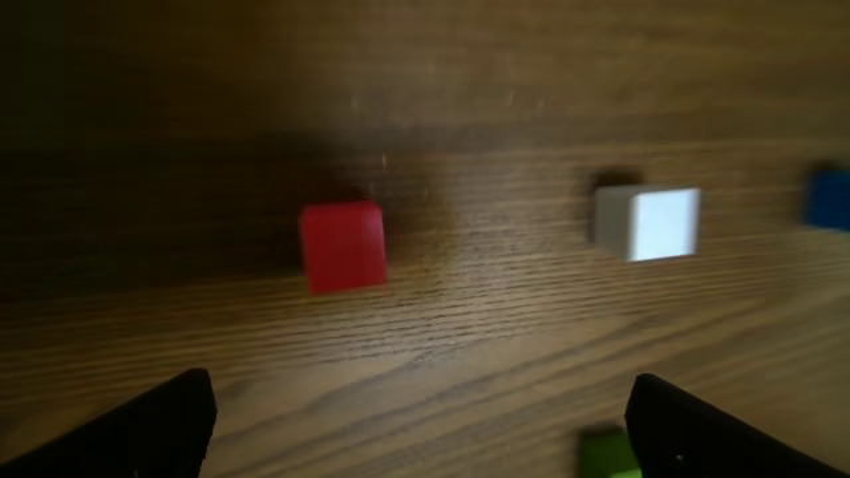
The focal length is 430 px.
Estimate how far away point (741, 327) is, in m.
0.213
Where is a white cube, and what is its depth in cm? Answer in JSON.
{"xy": [647, 222], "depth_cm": 16.1}
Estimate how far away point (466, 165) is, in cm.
17.1
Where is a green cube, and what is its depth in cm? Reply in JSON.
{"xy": [608, 454], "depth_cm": 19.9}
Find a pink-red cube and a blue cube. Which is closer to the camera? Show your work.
Pink-red cube: at (343, 247), depth ≈ 13.9 cm
Blue cube: at (830, 198), depth ≈ 19.9 cm
Depths: 13.9 < 19.9
Closer: pink-red cube
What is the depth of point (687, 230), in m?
0.165
